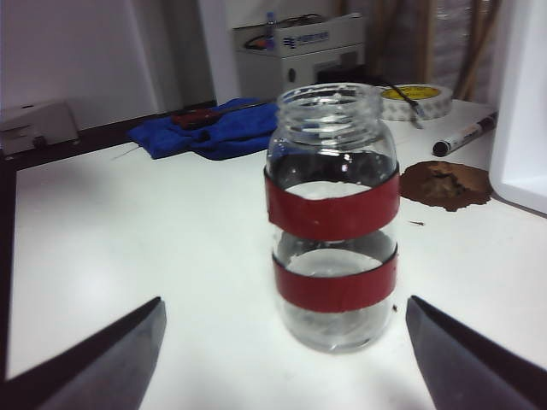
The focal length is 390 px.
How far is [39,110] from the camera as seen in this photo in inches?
125.47

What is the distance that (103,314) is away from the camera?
260mm

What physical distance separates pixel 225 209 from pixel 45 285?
0.509ft

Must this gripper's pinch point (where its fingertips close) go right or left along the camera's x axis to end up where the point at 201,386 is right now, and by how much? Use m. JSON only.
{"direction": "left", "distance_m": 0.031}

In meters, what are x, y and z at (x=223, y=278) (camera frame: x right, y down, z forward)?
(-0.039, 0.053, 0.278)

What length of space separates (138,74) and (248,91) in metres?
1.795

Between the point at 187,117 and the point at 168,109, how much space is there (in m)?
3.272

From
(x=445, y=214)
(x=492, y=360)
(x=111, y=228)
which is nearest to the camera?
(x=492, y=360)

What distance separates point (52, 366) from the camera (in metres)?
0.074

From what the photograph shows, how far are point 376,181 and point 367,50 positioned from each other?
6.842 feet

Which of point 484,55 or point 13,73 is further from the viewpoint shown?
point 13,73

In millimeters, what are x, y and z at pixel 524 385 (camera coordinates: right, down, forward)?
(41, 30, 64)

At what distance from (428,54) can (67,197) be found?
1.879 m

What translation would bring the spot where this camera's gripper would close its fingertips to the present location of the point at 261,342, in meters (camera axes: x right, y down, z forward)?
(-0.001, 0.042, 0.126)

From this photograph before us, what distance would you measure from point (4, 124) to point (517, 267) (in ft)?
12.360

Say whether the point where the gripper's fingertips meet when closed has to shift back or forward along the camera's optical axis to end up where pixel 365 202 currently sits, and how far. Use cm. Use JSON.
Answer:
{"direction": "forward", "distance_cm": 5.7}

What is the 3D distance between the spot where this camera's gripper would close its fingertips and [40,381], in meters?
0.043

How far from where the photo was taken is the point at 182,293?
0.879ft

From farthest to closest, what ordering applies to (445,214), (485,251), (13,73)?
(13,73), (445,214), (485,251)

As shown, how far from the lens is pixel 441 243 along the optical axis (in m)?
0.285

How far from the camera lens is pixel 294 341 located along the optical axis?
22.1 cm

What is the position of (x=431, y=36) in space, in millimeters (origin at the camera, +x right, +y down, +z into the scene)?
(719, -791, 1840)

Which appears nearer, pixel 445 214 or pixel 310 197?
pixel 310 197

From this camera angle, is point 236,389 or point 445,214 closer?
point 236,389

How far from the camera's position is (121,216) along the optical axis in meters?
0.379

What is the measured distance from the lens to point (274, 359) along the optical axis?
21.1 cm

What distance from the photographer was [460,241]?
286 millimetres
